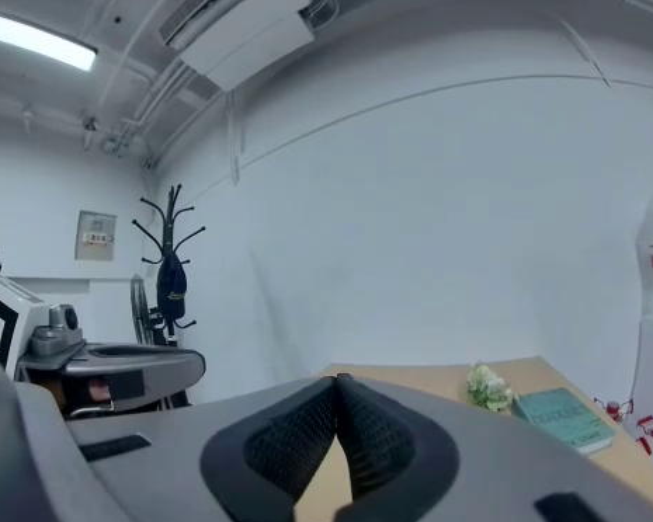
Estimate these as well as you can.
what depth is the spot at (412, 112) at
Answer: Maybe 1120 millimetres.
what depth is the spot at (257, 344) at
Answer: Maybe 1492 millimetres.
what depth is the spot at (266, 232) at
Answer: Maybe 1547 millimetres.
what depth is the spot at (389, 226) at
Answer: Maybe 1126 millimetres.
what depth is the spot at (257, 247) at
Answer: Maybe 1575 millimetres.
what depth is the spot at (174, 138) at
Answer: Maybe 2410 millimetres.
